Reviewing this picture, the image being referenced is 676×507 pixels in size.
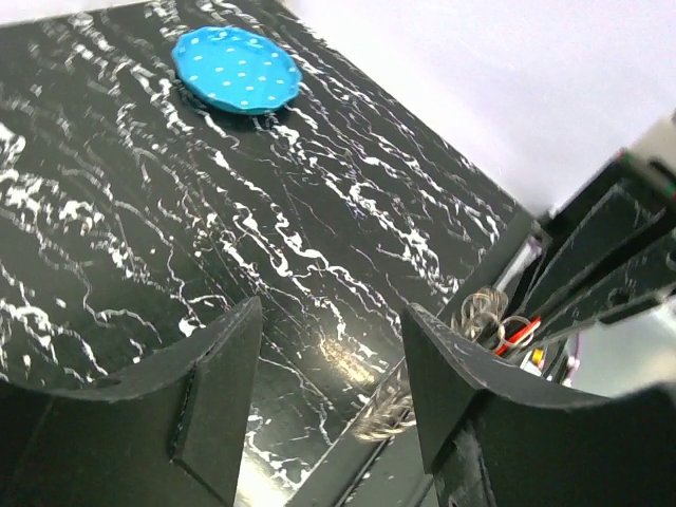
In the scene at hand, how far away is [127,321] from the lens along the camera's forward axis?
16.27 inches

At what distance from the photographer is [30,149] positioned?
1.566ft

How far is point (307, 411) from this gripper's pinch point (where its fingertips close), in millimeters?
312

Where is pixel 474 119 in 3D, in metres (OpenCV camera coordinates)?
(0.247, -0.251, 0.749)

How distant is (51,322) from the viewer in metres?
0.390

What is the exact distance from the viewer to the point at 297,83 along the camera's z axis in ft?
2.202

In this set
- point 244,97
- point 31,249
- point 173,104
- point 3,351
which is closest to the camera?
point 3,351

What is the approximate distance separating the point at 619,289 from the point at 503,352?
0.210 ft

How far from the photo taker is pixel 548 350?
0.579 meters

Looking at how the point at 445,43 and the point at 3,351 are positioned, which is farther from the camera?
the point at 445,43

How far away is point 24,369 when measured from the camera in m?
0.363

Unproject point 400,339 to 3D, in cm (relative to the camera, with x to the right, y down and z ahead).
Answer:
(7.6, 10.1, 50.8)

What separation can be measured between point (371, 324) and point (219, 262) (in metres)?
0.197

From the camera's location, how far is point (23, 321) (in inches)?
15.05

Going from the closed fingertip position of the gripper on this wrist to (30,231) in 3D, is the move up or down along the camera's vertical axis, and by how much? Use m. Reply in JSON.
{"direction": "up", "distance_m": 0.046}

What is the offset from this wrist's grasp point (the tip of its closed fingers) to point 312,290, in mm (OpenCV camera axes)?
(-31, 22, 353)

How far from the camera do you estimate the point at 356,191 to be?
61.6 centimetres

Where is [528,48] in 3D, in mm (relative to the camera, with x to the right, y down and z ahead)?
(295, -326, 636)

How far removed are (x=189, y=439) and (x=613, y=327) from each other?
73.1 centimetres

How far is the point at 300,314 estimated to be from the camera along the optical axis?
48.1cm

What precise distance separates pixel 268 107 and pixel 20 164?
0.323m

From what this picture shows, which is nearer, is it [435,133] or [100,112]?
[100,112]

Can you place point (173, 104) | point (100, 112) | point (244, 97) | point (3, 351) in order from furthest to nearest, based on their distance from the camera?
point (244, 97), point (173, 104), point (100, 112), point (3, 351)

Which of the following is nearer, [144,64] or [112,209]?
[112,209]

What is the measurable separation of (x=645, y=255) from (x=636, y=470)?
0.624 ft

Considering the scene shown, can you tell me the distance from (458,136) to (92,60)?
61.5cm

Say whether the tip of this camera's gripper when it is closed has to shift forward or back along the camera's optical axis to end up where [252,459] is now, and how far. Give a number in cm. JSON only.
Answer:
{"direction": "forward", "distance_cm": 23.7}
